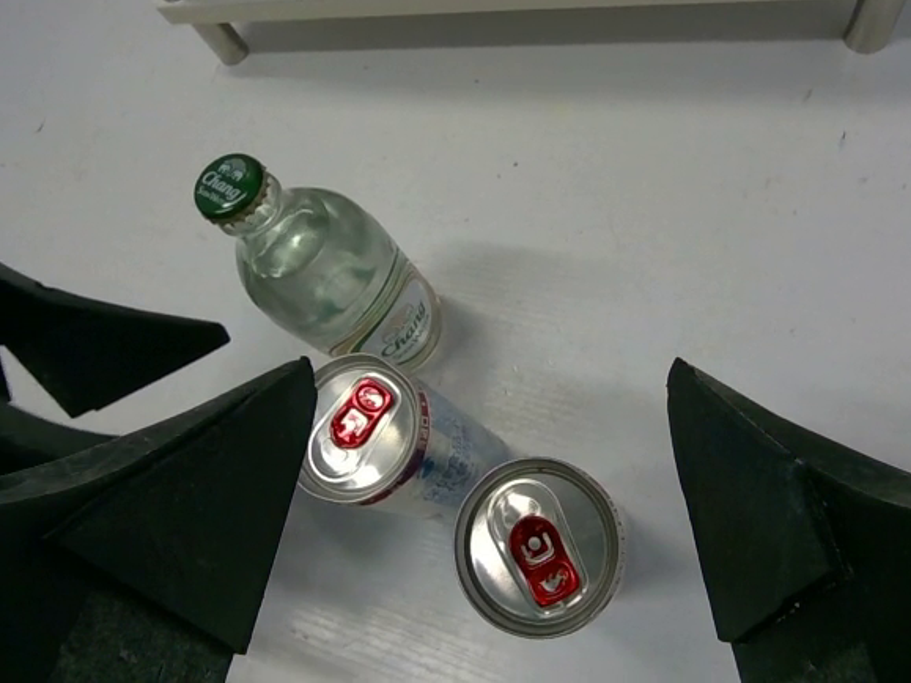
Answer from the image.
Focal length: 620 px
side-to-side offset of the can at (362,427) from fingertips Looks like 4.5cm to the left.
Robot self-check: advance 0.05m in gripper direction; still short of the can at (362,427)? No.
